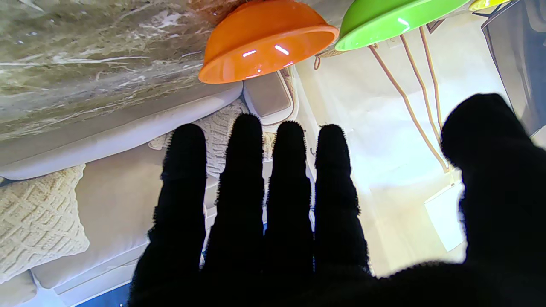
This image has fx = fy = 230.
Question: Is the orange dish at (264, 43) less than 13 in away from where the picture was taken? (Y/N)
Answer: Y

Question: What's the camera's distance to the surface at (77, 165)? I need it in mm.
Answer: roughly 475 mm

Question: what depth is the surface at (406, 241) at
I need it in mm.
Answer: roughly 611 mm

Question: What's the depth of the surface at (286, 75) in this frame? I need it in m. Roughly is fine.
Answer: roughly 0.57 m

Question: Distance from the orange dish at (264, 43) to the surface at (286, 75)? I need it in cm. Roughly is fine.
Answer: roughly 40 cm

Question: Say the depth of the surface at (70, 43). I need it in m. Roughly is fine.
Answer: roughly 0.19 m

